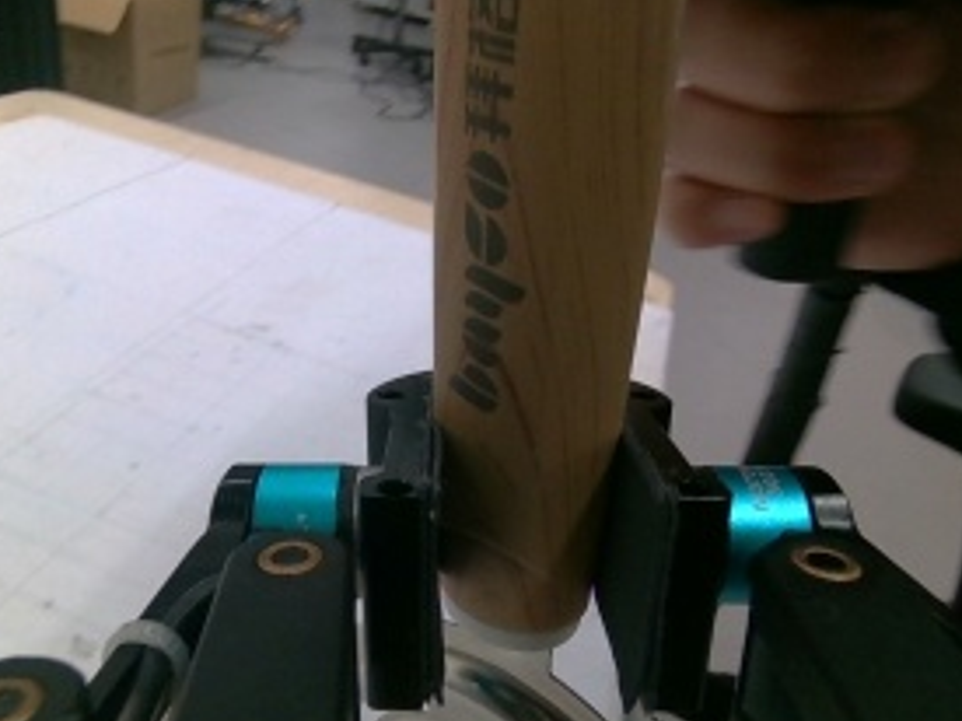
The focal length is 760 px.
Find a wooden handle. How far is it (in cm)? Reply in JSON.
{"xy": [554, 47], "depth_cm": 6.9}
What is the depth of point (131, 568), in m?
0.255
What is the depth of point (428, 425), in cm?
9.2
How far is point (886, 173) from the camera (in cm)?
14.4
